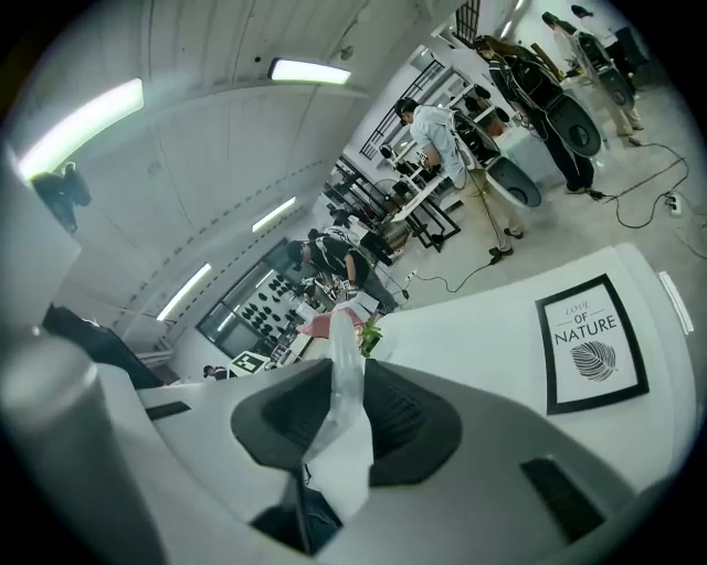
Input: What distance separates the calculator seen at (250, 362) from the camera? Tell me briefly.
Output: Maybe 1.0 feet.
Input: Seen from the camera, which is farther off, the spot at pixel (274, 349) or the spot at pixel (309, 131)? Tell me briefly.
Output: The spot at pixel (274, 349) is more distant.
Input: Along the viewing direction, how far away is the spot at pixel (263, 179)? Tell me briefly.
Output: Approximately 8.0 feet.
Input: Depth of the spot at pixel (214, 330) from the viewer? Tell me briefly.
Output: The spot at pixel (214, 330) sits about 10.6 feet away.
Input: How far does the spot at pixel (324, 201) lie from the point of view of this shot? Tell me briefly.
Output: Approximately 17.2 feet.
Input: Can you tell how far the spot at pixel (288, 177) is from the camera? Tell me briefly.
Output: I'd estimate 10.1 feet.
